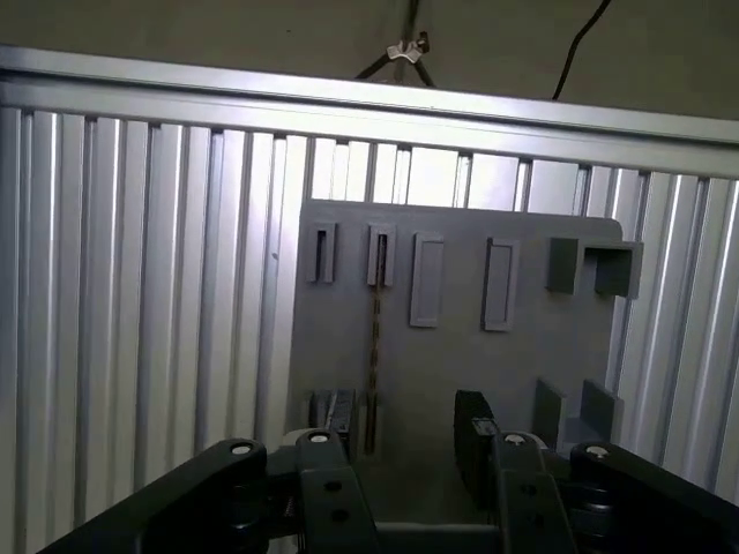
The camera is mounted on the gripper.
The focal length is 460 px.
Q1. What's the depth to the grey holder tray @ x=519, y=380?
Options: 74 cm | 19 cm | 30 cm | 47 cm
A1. 30 cm

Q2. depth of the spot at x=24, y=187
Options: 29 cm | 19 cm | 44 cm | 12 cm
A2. 29 cm

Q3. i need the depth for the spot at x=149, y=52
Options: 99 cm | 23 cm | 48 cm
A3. 99 cm

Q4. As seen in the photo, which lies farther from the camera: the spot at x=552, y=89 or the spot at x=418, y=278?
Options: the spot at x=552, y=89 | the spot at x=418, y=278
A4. the spot at x=552, y=89

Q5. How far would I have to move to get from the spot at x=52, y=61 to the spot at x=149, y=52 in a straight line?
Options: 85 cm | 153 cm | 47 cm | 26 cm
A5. 85 cm

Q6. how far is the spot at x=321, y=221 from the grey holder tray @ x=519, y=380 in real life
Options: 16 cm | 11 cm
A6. 16 cm

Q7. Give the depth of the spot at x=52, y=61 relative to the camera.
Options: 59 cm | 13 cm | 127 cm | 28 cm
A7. 28 cm

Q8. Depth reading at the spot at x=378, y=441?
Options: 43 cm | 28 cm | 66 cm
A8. 28 cm

